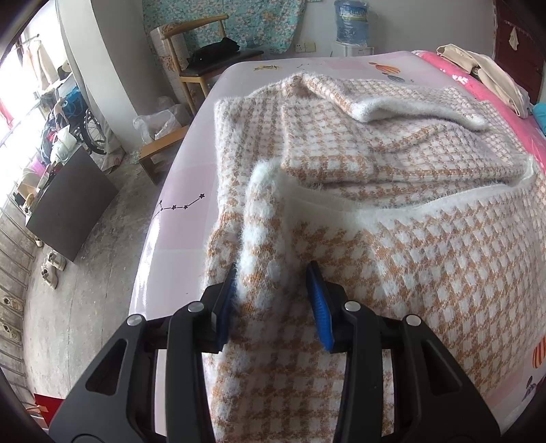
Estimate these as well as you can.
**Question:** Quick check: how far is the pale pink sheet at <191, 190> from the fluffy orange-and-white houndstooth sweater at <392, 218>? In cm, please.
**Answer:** 17.4 cm

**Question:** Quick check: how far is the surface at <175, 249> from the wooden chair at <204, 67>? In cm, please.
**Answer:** 105.8 cm

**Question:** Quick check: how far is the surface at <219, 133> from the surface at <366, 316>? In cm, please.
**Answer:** 20.0 cm

